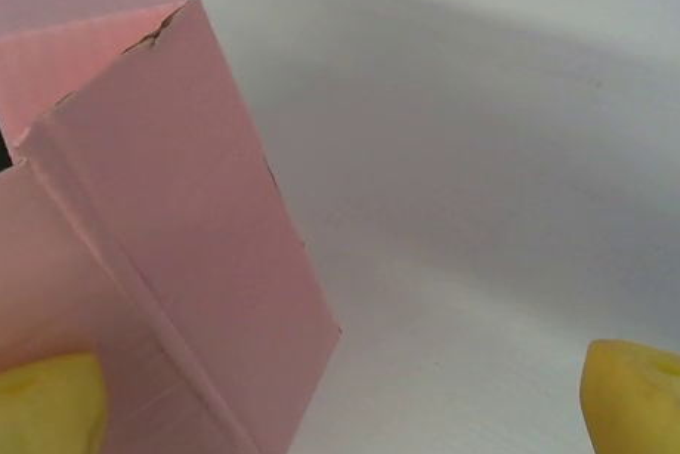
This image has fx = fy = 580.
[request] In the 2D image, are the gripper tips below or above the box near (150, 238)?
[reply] In the 2D image, the gripper tips are below the box near (150, 238).
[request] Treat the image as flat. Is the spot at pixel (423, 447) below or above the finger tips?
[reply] In the image, the spot at pixel (423, 447) is below the finger tips.
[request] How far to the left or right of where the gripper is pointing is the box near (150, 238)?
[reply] From here, 1.2in left.
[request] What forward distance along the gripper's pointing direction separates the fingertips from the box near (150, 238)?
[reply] I'd say 0.4in.
